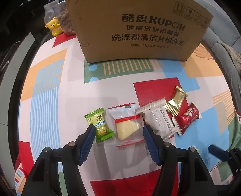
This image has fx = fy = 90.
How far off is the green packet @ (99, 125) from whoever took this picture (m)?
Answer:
0.122 metres
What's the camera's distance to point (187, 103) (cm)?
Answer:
13.9 centimetres
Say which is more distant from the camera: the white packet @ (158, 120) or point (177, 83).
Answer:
point (177, 83)
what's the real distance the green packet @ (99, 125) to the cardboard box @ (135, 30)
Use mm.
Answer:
145 millimetres
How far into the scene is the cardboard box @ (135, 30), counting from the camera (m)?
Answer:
0.102 metres
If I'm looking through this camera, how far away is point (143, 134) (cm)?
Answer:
11.8 centimetres
